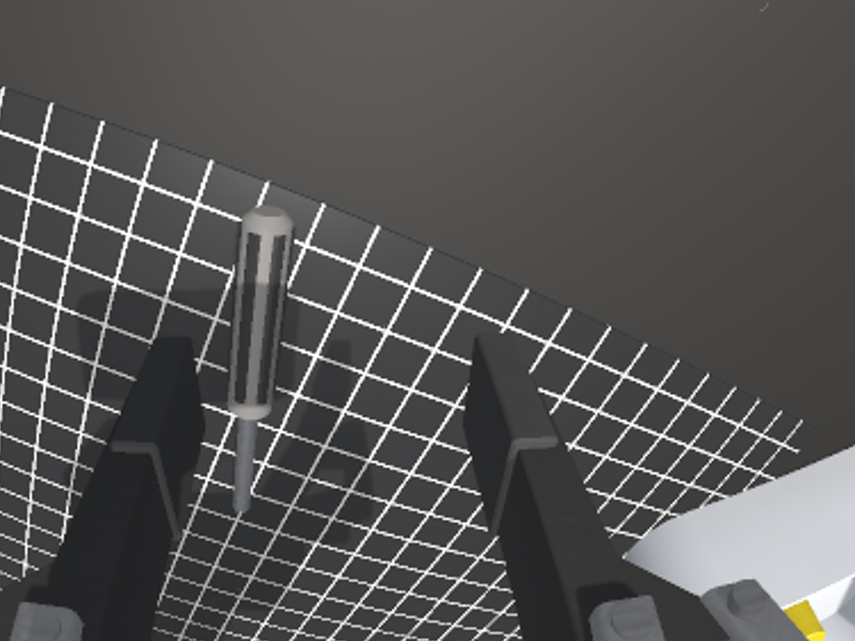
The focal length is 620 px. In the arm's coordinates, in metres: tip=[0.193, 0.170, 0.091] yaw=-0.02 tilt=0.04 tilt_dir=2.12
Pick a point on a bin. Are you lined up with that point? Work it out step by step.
Bin: at (835, 541)
Spot straight below the gripper: (339, 197)
Offset right in the picture: about 0.236 m
Offset up in the picture: about -0.134 m
Picture right, in the arm's axes = (cos(yaw), sin(yaw)) = (cos(-0.02), sin(-0.02)) = (1.000, -0.020)
Picture up, in the arm's axes = (-sin(yaw), cos(yaw)) = (0.020, 1.000)
Move = offset right * picture right + offset up * picture up = 0.236 * (1.000, -0.020) + (-0.134) * (0.020, 1.000) = (0.233, -0.139) m
Goal = tip + move = (0.193, 0.170) + (0.233, -0.139) = (0.426, 0.031) m
Length of the move = sqrt(0.233^2 + (-0.139)^2) = 0.271 m
Lined up (within 0.02 m)? 0.271 >= 0.02, so no
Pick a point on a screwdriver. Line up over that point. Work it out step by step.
Screwdriver: at (256, 329)
Spot straight below the gripper: (339, 197)
Offset right in the picture: about -0.026 m
Offset up in the picture: about -0.039 m
Picture right, in the arm's axes = (cos(yaw), sin(yaw)) = (cos(-0.02), sin(-0.02)) = (1.000, -0.020)
Picture up, in the arm's axes = (-sin(yaw), cos(yaw)) = (0.020, 1.000)
Move = offset right * picture right + offset up * picture up = -0.026 * (1.000, -0.020) + (-0.039) * (0.020, 1.000) = (-0.027, -0.038) m
Goal = tip + move = (0.193, 0.170) + (-0.027, -0.038) = (0.166, 0.132) m
Length of the move = sqrt((-0.027)^2 + (-0.038)^2) = 0.047 m
Lined up before moving (within 0.02 m)? 0.047 >= 0.02, so no
